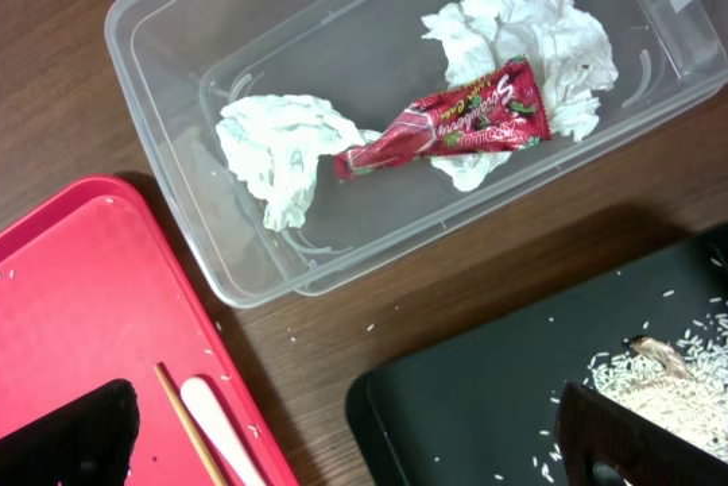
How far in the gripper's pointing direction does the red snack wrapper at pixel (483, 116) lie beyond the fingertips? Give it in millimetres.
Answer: 207 mm
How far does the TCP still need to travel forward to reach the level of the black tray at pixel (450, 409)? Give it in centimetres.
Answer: 15.3 cm
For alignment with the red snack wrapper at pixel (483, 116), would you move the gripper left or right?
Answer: Right
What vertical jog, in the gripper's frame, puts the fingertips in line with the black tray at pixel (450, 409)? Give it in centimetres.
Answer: 15.7 cm down
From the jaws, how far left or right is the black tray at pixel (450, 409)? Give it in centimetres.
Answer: 7.0 cm to the right
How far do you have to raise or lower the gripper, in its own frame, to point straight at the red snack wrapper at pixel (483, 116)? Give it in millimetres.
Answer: 29 mm up
